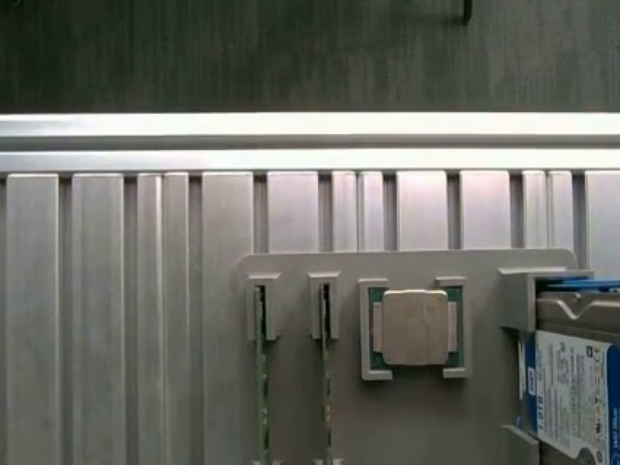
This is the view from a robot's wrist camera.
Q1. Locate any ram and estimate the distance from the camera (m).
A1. x=327, y=382, 0.33 m

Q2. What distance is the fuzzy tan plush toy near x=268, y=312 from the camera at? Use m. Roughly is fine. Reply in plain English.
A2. I can't answer that: there isn't a fuzzy tan plush toy in the photo.

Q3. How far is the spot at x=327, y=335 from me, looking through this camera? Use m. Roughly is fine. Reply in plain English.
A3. It's about 0.32 m away.

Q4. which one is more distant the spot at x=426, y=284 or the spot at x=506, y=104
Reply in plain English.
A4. the spot at x=506, y=104

